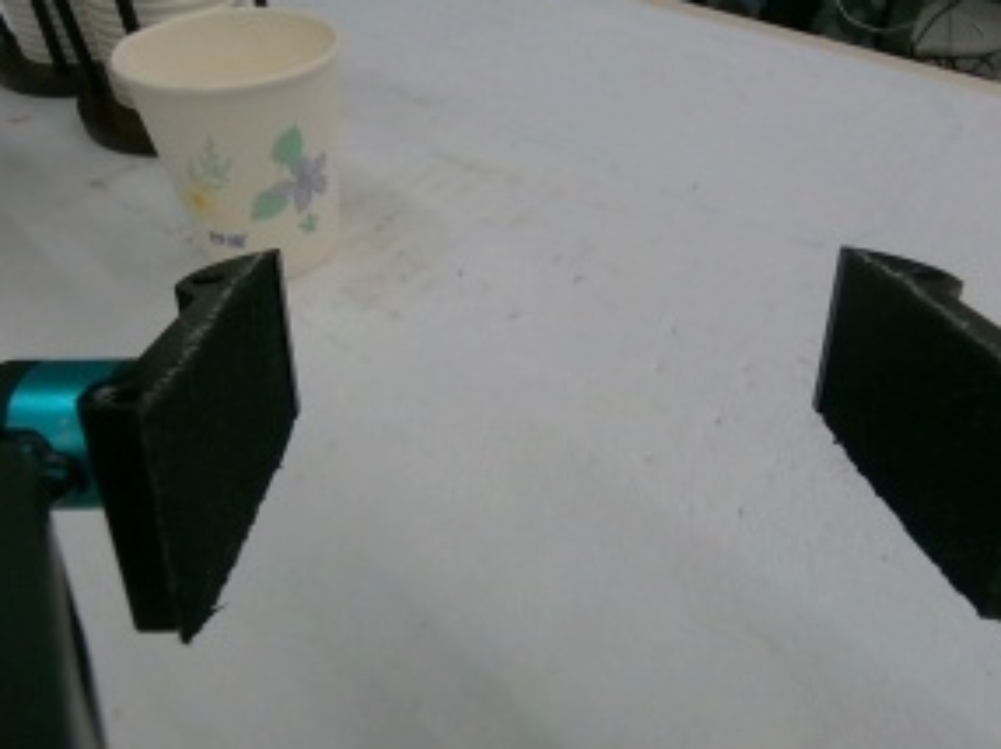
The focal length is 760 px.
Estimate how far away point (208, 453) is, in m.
0.083
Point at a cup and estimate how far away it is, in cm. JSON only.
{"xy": [239, 131], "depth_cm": 23.8}
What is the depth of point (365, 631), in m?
0.184
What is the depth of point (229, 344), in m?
0.090
